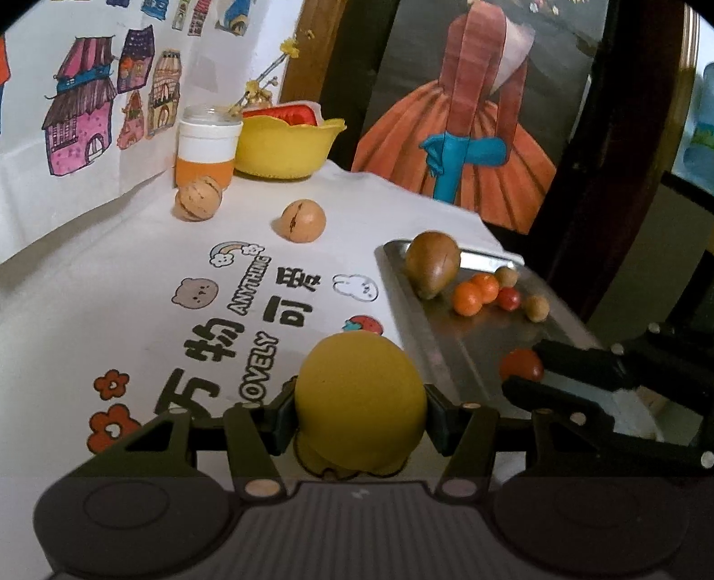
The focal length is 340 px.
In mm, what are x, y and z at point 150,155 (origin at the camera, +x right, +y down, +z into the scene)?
(-227, -152, 299)

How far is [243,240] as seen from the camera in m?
0.310

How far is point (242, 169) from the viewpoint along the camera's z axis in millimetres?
459

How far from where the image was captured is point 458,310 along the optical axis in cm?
28.3

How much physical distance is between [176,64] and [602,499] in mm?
462

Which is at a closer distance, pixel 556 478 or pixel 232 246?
pixel 556 478

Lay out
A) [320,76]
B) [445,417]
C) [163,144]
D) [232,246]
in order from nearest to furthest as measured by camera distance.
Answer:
[445,417] < [232,246] < [163,144] < [320,76]

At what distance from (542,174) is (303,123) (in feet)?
2.548

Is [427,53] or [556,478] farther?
[427,53]

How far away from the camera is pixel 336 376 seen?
0.122 meters

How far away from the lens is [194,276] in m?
0.243

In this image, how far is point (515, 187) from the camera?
891 mm

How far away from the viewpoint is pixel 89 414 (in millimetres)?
121

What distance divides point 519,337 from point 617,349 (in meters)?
0.159

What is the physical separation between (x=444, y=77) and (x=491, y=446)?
2.952ft

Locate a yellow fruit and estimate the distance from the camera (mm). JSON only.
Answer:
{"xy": [360, 403], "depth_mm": 116}

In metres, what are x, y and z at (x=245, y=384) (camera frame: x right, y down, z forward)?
(-0.062, 0.051, 0.173)

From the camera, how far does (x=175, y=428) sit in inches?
3.17
